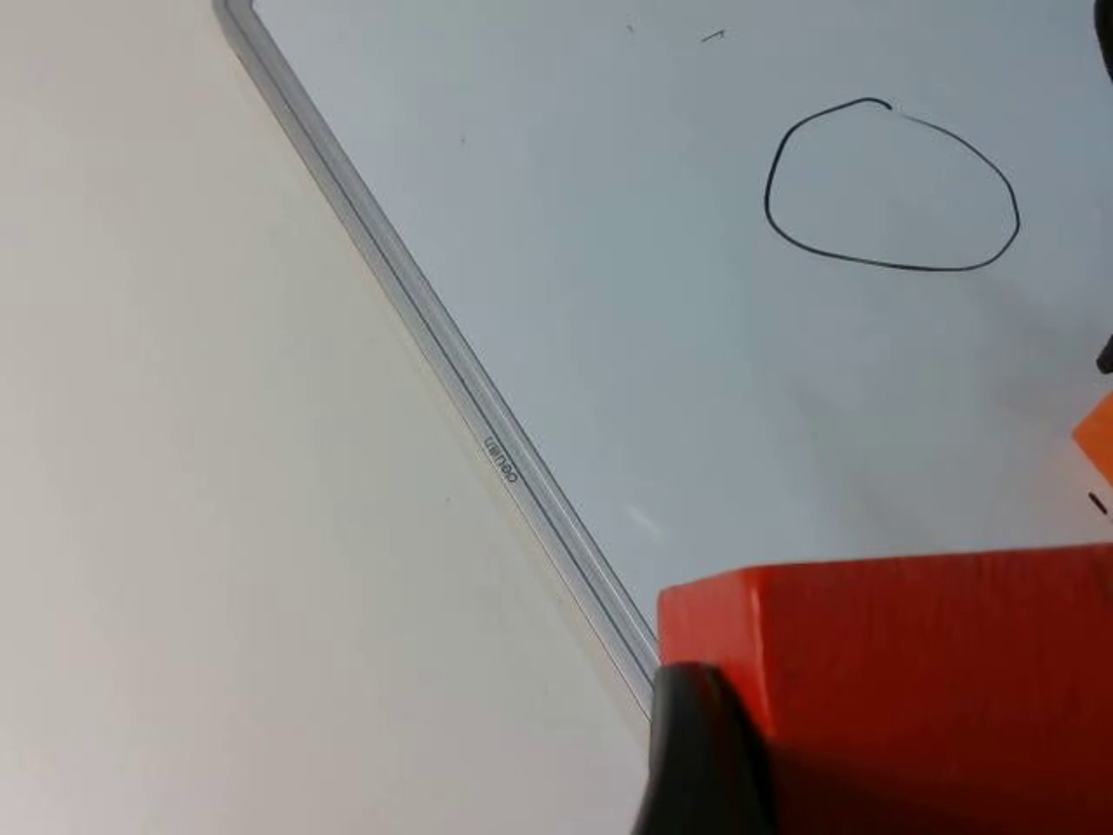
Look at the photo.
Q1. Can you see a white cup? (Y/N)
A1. N

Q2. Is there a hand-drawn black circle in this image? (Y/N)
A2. Y

